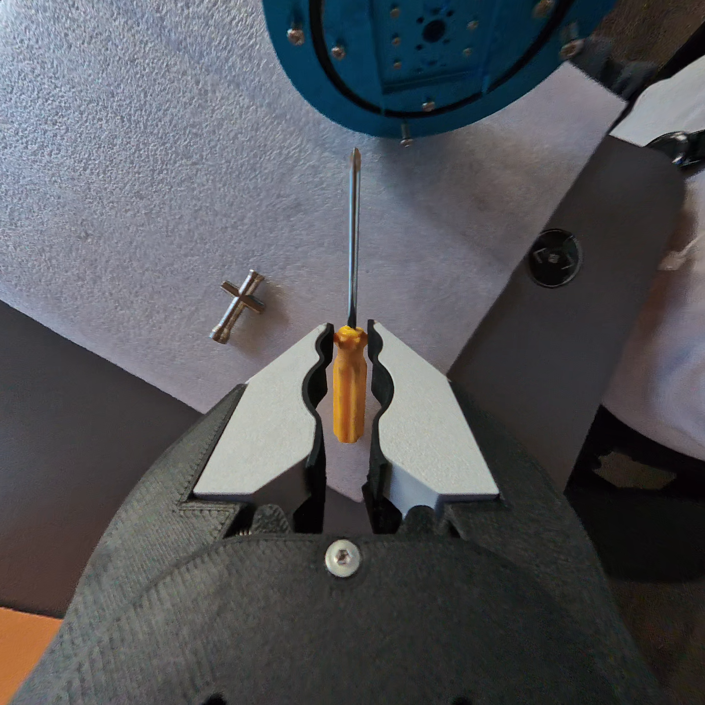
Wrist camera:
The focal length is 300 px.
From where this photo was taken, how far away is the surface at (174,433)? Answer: 18.7 centimeters
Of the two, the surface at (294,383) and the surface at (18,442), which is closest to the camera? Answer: the surface at (294,383)
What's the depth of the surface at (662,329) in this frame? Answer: 19.8 centimeters
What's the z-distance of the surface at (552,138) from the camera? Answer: 17.1 centimeters
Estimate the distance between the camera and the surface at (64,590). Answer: 19.6 centimeters
